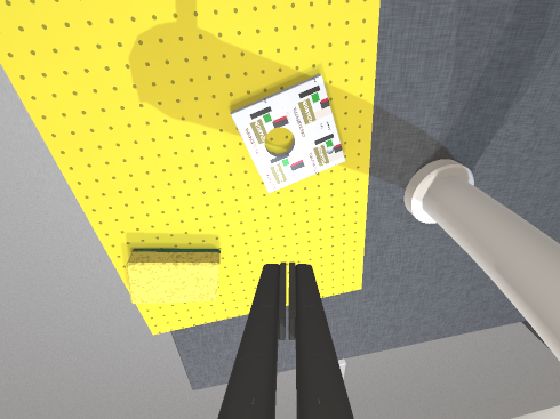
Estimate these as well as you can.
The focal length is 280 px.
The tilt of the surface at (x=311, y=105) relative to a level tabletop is 0 degrees.
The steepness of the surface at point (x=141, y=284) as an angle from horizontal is 0 degrees.
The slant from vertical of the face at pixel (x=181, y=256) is 0 degrees.
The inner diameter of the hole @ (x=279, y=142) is 3.3 cm.
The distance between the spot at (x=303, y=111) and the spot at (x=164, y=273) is 24.6 cm.
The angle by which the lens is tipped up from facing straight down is 33 degrees.
